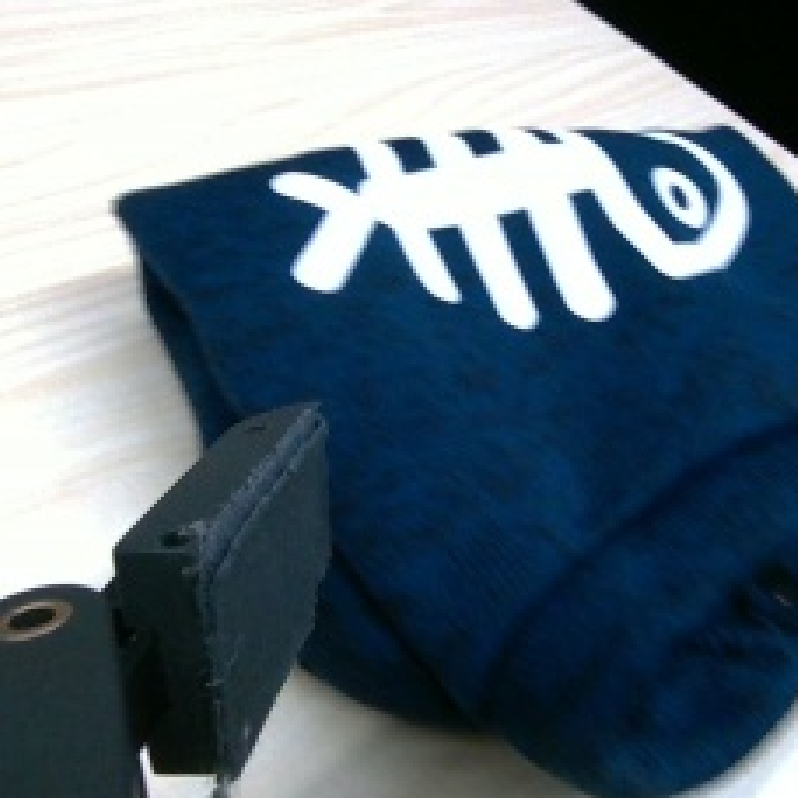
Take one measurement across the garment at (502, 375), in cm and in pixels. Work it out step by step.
Actual span ~ 16.2 cm
Edge pixels: (303, 154), (792, 697)
Span in pixels = sqrt((792 - 303)**2 + (697 - 154)**2) = 731 px
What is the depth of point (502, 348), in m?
0.178
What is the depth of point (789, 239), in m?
0.237
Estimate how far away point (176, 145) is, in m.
0.251
